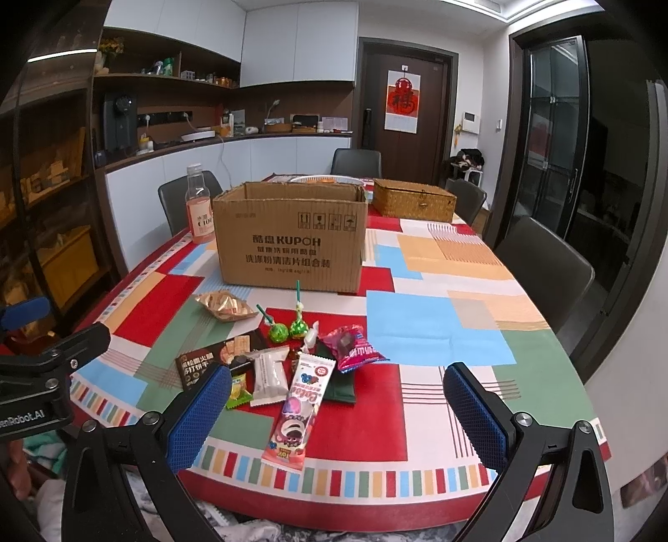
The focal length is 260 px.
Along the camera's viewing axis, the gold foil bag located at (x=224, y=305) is 32 centimeters out.
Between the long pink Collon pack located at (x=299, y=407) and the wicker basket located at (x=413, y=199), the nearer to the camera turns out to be the long pink Collon pack.
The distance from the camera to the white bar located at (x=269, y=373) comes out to 25 centimeters.
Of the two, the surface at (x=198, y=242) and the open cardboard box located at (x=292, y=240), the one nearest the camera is the open cardboard box located at (x=292, y=240).
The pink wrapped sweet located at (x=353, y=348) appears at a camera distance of 26 centimeters.
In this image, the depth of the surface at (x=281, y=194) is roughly 46 centimeters.
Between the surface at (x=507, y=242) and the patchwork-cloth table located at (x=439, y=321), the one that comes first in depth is the patchwork-cloth table located at (x=439, y=321).
